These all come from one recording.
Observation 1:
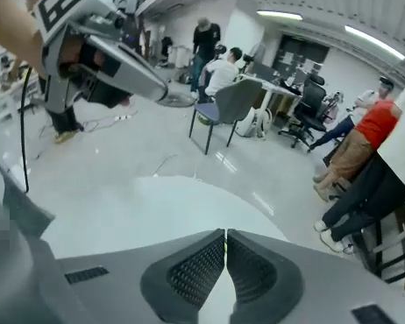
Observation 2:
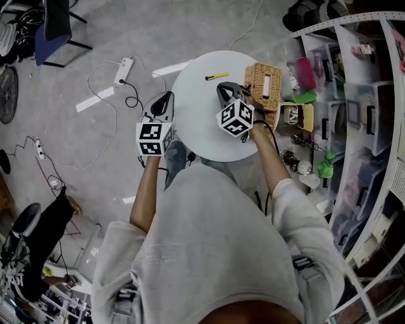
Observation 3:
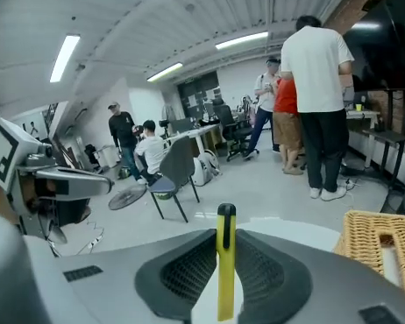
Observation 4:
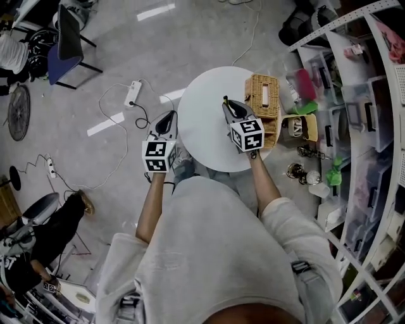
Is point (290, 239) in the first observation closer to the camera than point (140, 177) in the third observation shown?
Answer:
yep
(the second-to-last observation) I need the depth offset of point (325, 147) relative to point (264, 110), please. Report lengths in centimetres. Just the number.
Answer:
-119
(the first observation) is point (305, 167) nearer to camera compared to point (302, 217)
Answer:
nope
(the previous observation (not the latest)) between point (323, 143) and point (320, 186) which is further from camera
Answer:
point (320, 186)
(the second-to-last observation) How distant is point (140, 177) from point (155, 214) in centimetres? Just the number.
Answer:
151
